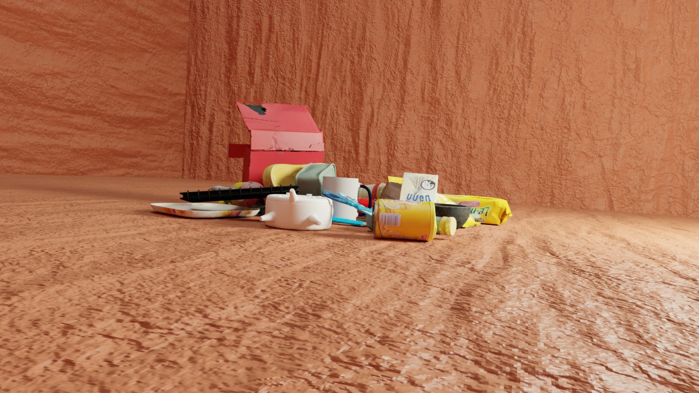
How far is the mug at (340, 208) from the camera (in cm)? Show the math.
Edges: (340, 177), (340, 218)
Physical size: about 9.0 cm
Size in pixels = 218 - 177 = 41 px
Focal length: about 500 px
Depth = focal length * physical size / size in pixels = 500 * 9.0 / 41 = 109.8 cm
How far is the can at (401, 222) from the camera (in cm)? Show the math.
Edges: (373, 218), (436, 221)
Physical size: about 10.6 cm
Size in pixels = sqrt((436 - 373)^2 + (221 - 218)^2) = 63 px
Depth = focal length * physical size / size in pixels = 500 * 10.6 / 63 = 84.1 cm
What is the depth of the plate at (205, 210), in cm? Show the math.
Edges: (154, 210), (259, 210)
Physical size: about 22.2 cm
Size in pixels = 259 - 154 = 105 px
Depth = focal length * physical size / size in pixels = 500 * 22.2 / 105 = 105.7 cm
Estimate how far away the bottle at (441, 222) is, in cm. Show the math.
Edges: (366, 219), (456, 227)
Physical size: about 16.8 cm
Size in pixels = sqrt((456 - 366)^2 + (227 - 219)^2) = 90 px
Depth = focal length * physical size / size in pixels = 500 * 16.8 / 90 = 93.3 cm
